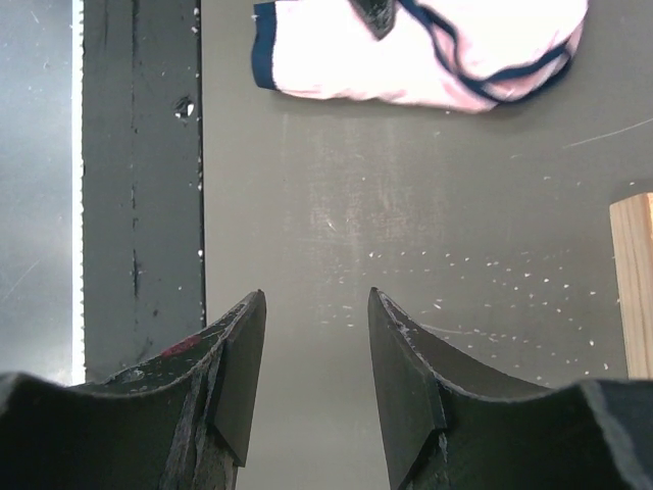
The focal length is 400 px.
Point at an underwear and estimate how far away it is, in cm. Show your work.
Pixel: (459, 55)
Edge pixels: (251, 56), (573, 56)
Apparent size = 573 - 251 = 322 px
True size ≈ 22.2 cm
Depth = focal length · true size / apparent size = 400 · 22.2 / 322 = 27.6 cm
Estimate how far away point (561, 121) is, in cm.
25.6
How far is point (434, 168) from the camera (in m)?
0.276
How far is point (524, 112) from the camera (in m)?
0.262
